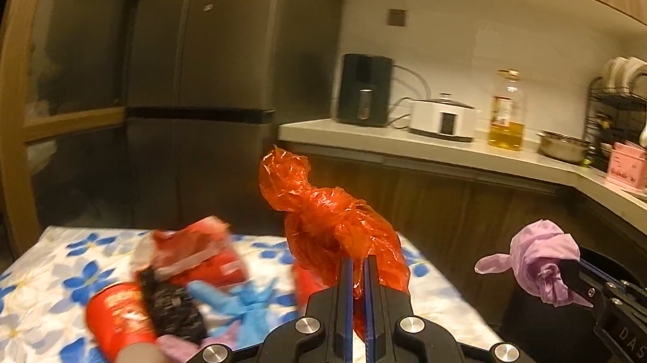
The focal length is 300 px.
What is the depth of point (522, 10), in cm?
113.3
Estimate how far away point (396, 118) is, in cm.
133.5
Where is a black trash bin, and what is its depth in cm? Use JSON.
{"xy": [557, 337], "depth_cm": 29.1}
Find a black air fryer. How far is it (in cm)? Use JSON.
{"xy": [364, 93], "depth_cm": 113.6}
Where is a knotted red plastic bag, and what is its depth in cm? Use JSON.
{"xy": [329, 224], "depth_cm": 16.2}
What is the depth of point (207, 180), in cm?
92.2
